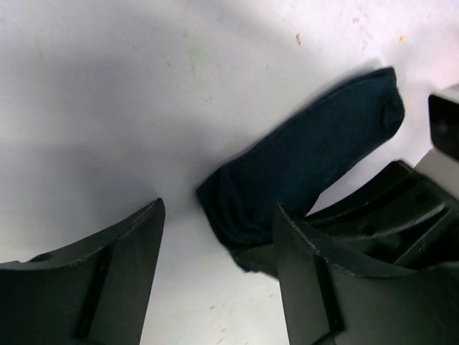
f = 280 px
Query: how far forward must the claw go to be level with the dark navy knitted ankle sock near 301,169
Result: 4 cm
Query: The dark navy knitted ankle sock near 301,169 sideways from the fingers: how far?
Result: right 5 cm
